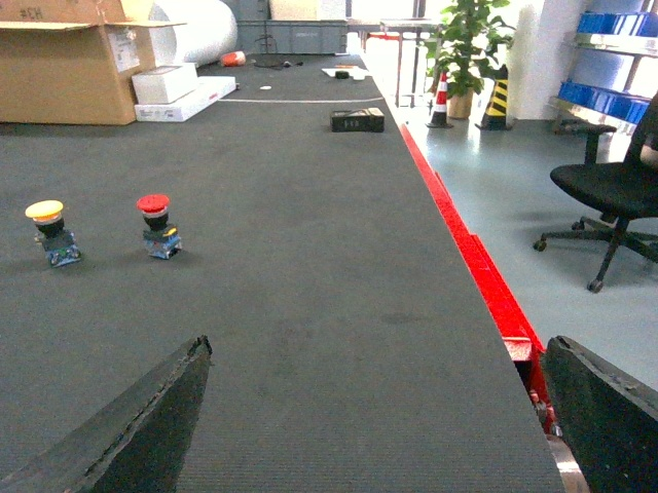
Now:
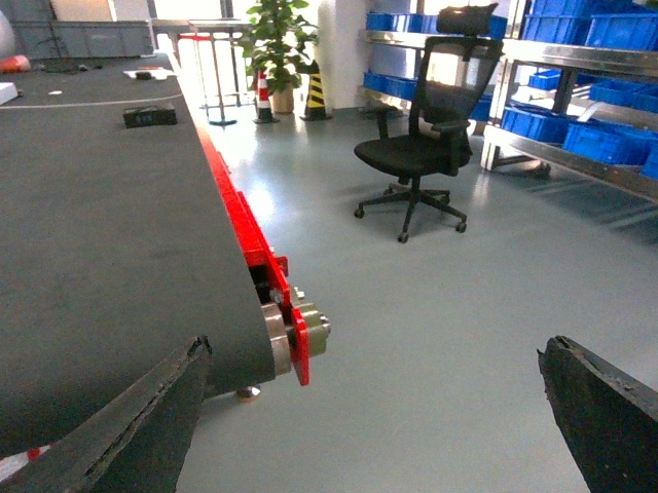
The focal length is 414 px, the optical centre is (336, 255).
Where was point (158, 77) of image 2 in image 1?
[356, 77]
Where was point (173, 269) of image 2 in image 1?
[413, 346]
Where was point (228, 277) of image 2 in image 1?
[491, 380]
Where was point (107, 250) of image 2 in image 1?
[330, 294]
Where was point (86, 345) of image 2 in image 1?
[320, 452]
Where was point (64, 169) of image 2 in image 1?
[277, 175]
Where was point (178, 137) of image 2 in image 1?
[387, 148]
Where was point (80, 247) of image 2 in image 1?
[301, 283]
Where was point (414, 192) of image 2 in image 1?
[618, 233]
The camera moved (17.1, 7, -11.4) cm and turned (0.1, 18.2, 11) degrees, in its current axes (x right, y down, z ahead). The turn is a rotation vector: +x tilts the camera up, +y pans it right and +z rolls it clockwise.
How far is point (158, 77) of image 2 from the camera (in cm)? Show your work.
Match in image 1: (356, 77)
Lens distortion: small
Without the rotation = (356, 77) rotated by (-0.1, -18.2, -11) degrees = (186, 82)
Shift in x = 186 − 158 = 28 px
Pixels from centre = 186 − 336 = -150 px
Depth = (focal length × move right − pixels from centre × move ahead) / shift = (414 × 17.1 − (-150) × (-11.4)) / 28 = (7079.4 − 1710) / 28 = 5369.4 / 28 = 191.8 cm
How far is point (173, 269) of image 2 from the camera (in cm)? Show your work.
Match in image 1: (413, 346)
Lens distortion: small
Without the rotation = (413, 346) rotated by (-0.1, -18.2, -11) degrees = (297, 342)
Shift in x = 297 − 173 = 124 px
Pixels from centre = 297 − 336 = -39 px
Depth = (focal length × move right − pixels from centre × move ahead) / shift = (414 × 17.1 − (-39) × (-11.4)) / 124 = (7079.4 − 444.6) / 124 = 6634.8 / 124 = 53.5 cm
